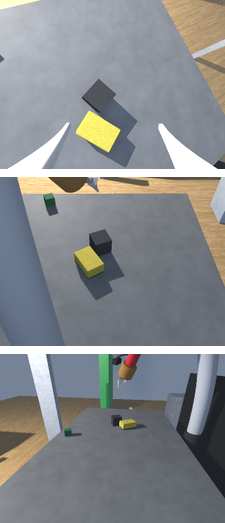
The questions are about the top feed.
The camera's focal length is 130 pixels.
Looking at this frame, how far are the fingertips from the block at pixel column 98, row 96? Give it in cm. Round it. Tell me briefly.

Looks like 19 cm.

